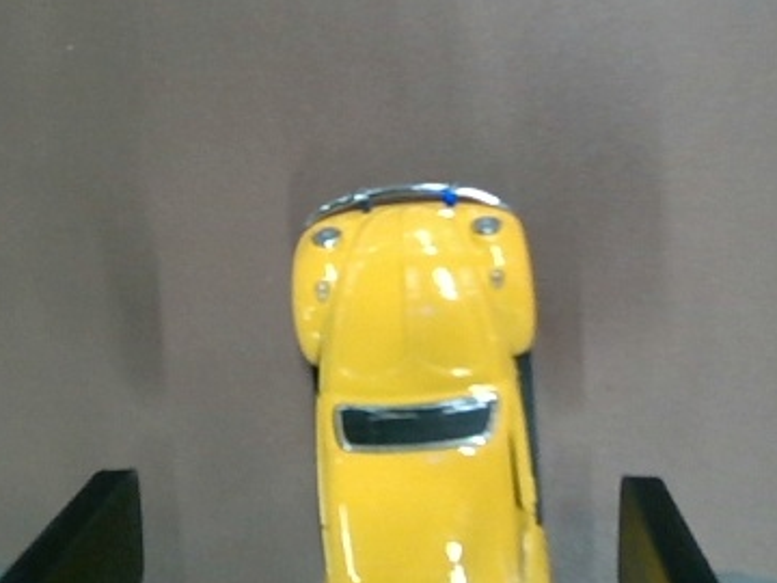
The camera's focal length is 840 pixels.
### Tell me the sideways distance I'd have to cover to line up with the car located at 421,458.
Right by 7 mm

### In the camera on the hand, the car located at 421,458 is how much up or down from the gripper center line?
Up by 14 mm

